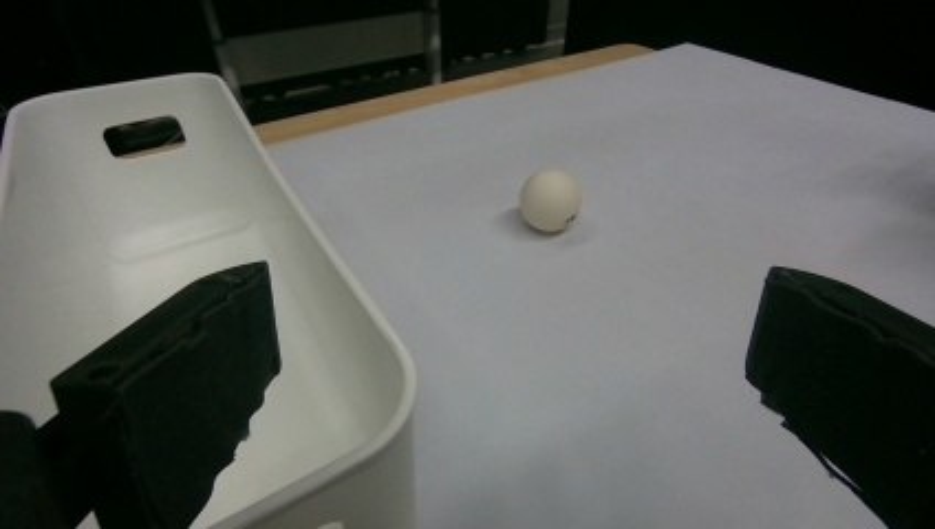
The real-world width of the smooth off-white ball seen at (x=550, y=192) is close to 3.8 cm.
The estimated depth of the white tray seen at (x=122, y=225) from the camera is 29.5 cm.
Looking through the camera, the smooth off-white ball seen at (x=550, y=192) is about 29.9 cm away.
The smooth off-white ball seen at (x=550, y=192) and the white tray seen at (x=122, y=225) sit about 26.7 cm from each other.
